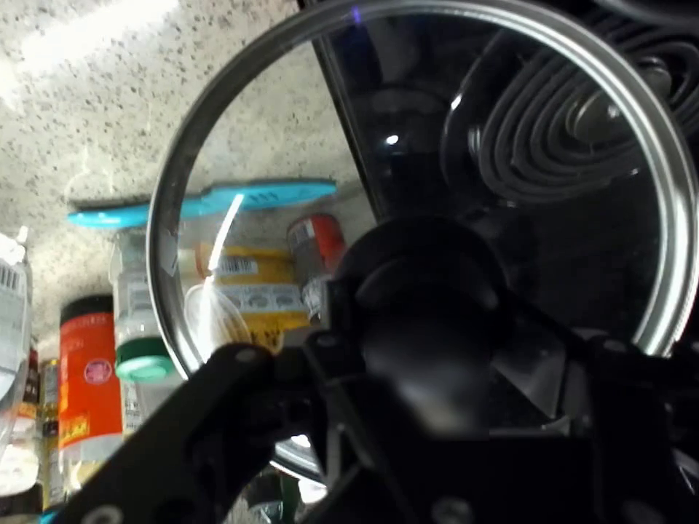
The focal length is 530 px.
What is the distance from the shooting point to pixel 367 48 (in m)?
0.271

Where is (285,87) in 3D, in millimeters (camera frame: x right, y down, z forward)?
(-42, -112, 340)

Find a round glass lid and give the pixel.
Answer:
[682,218]

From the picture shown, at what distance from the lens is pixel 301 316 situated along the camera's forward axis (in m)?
0.463

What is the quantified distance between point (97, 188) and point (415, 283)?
30.2cm

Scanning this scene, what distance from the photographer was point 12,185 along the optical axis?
13.65 inches

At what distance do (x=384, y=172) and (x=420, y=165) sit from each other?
0.088 ft

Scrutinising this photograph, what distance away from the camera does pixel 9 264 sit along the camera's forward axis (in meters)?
0.376

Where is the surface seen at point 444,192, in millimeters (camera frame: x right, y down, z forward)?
(70, -51, 399)

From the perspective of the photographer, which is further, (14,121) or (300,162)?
(300,162)

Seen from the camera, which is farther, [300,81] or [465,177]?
[465,177]

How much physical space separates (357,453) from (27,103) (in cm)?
30.7

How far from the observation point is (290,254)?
47.4cm

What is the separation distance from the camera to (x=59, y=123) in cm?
31.6

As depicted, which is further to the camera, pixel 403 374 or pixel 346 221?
pixel 346 221

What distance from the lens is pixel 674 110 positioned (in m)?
0.369

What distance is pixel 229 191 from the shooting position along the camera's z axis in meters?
0.399

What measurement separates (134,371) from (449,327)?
11.68 inches
